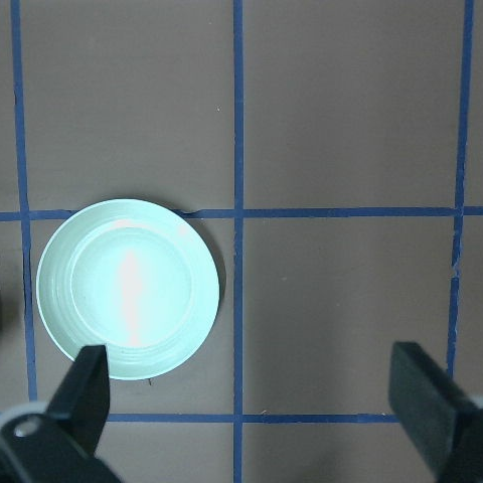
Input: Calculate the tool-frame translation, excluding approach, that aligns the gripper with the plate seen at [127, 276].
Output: 0.116 metres to the left, 0.076 metres down
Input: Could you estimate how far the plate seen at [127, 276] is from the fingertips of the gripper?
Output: about 0.380 metres
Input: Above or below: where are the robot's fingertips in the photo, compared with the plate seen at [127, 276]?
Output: below
